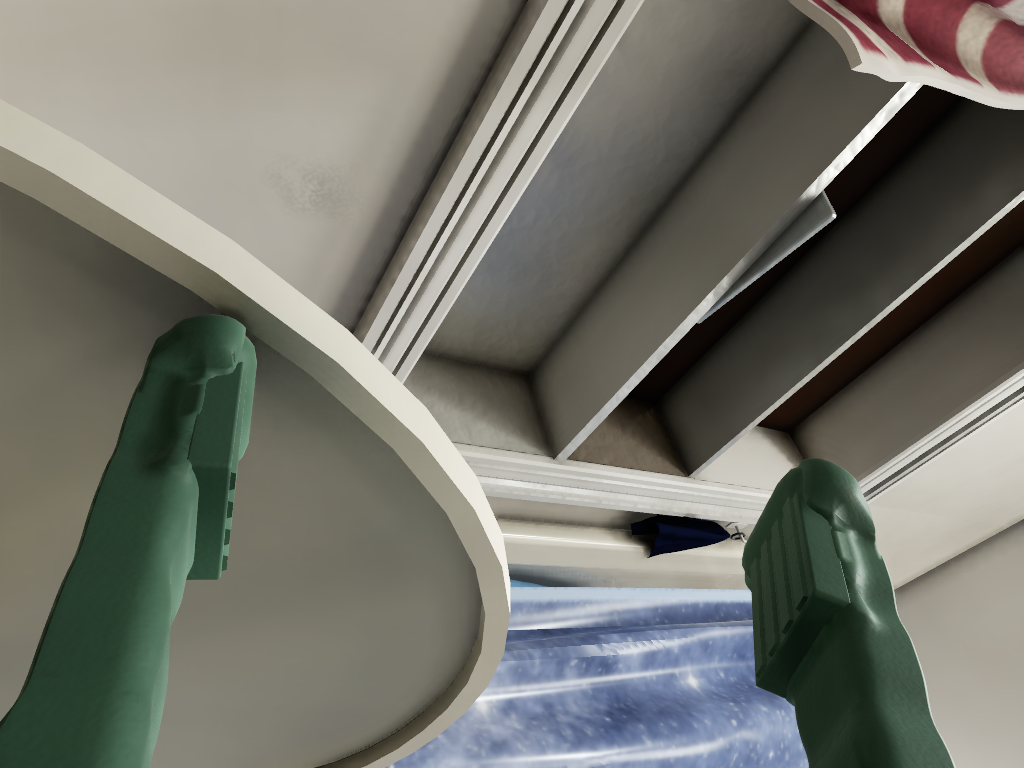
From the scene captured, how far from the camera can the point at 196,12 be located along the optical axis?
39.3 centimetres

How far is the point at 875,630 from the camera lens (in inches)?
3.87

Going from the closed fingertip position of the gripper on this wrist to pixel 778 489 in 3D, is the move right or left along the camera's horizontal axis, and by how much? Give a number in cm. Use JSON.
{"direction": "right", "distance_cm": 5.0}

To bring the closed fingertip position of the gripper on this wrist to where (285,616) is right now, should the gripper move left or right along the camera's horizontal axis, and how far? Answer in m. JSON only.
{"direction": "left", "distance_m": 0.070}

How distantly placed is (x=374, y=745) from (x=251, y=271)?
0.757 feet

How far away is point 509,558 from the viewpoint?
3.134 ft

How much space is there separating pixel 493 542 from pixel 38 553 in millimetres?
124

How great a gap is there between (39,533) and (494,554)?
11.9cm

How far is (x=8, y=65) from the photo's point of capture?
393 mm

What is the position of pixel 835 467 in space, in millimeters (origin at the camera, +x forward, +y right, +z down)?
(128, 61, 16)

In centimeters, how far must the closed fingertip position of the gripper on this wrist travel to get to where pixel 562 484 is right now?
75.2

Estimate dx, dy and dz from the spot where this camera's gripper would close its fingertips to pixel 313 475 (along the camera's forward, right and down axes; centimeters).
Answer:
(2.7, -4.8, 0.9)

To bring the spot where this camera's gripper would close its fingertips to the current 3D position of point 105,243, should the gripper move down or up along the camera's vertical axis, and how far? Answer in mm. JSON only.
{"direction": "up", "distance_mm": 38}

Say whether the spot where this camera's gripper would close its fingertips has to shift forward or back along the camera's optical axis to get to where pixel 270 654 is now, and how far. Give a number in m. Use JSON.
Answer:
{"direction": "forward", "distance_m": 0.090}

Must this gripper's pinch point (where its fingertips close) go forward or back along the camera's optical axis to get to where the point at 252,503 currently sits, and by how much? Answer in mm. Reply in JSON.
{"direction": "forward", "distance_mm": 34}

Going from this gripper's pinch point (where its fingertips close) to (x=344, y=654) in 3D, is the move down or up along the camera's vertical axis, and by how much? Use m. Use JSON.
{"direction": "down", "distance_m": 0.076}

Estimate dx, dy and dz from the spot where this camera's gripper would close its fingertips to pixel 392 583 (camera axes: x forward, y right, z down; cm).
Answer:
(6.0, -3.5, 4.4)

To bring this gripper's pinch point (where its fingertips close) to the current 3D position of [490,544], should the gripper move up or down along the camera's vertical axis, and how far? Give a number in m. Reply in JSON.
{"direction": "down", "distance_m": 0.027}

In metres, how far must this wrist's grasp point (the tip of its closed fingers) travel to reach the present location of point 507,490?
0.72

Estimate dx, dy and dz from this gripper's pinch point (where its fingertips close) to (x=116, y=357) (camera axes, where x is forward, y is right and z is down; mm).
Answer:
(2, -80, -18)
